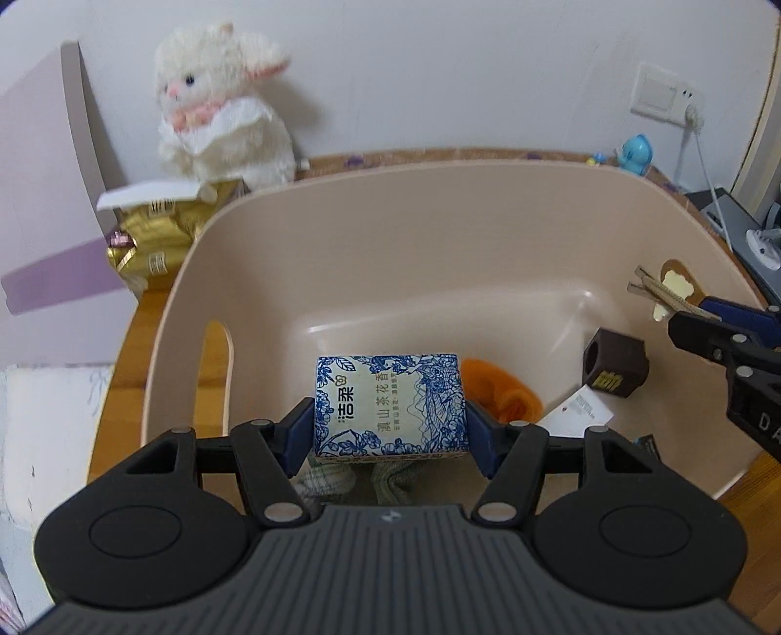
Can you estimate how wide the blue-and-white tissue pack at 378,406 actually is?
Roughly 60 mm.
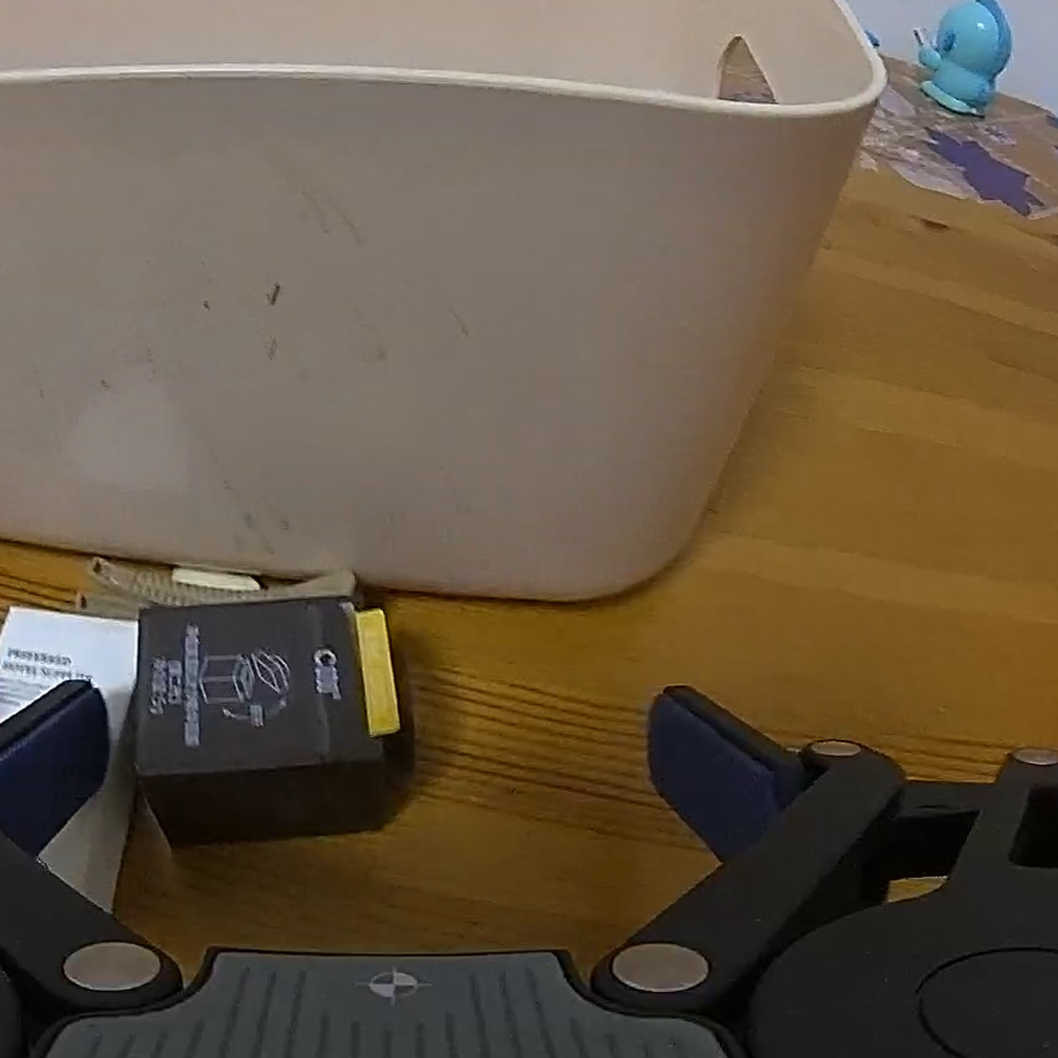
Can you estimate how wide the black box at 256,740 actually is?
Roughly 44 mm.
